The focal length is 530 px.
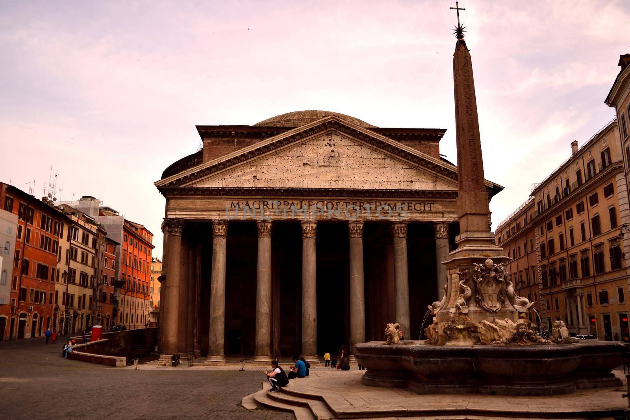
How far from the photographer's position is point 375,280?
34.0m

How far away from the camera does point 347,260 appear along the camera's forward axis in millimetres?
35750

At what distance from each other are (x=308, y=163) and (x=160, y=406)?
1824 cm

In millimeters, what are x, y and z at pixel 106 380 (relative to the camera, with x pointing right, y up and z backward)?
(-6948, -5651, -17688)

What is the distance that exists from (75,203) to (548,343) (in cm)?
6547

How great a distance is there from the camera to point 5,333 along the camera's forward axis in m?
35.5

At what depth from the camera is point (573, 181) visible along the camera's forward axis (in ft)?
131

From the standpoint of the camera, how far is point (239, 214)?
2741 cm

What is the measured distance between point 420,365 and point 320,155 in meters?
20.3

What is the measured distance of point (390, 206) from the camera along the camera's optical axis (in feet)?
91.9

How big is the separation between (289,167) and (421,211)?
735cm

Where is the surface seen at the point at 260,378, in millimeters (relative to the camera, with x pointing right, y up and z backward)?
(-2017, -6213, -19672)

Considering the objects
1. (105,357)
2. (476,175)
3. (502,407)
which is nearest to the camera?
(502,407)

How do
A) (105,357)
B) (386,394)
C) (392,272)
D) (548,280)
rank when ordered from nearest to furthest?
(386,394)
(105,357)
(392,272)
(548,280)

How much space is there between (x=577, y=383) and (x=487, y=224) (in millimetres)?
3422

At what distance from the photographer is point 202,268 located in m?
34.2

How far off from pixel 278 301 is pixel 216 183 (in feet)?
28.7

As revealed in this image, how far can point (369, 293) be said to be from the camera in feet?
113

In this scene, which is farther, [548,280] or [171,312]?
[548,280]

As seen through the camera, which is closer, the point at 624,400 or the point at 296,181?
the point at 624,400

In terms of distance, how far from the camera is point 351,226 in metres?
27.6

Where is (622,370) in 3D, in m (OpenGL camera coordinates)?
(9.86, -5.16, -17.05)

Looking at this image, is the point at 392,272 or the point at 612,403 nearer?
the point at 612,403
